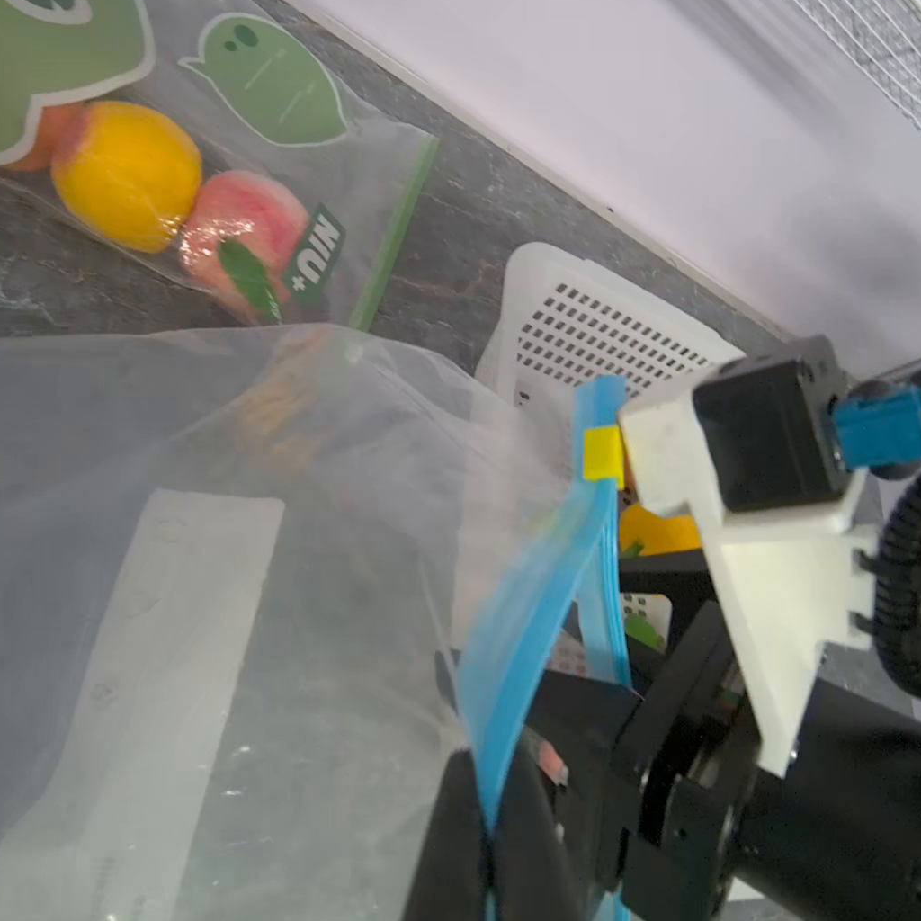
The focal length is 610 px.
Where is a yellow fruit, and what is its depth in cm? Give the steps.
Pixel: (125, 167)
Edge pixels: (96, 230), (159, 113)
Span in the image = √((159 − 96)² + (230 − 113)²) = 133 px
Physical span ≈ 6.8 cm
Distance = focal length × physical span / span in the image = 610 × 6.8 / 133 = 31.2 cm
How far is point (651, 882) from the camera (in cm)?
13.8
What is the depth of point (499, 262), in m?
0.531
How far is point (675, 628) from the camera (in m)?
0.169
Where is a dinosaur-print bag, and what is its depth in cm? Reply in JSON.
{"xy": [40, 36], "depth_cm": 30.0}
